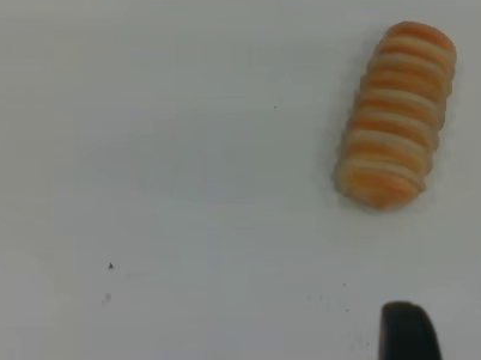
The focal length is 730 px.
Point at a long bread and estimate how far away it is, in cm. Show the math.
Position in the image: (396, 115)
Opposite edges: (371, 207), (422, 24)
Size in the image = √((422 − 371)² + (207 − 24)²) = 190 px
Actual size ≈ 14.2 cm
Depth = focal length × actual size ÷ size in the image = 730 × 14.2 ÷ 190 = 54.6 cm
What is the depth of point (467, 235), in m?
0.510
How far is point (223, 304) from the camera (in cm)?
47.7
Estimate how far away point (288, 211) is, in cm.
50.7
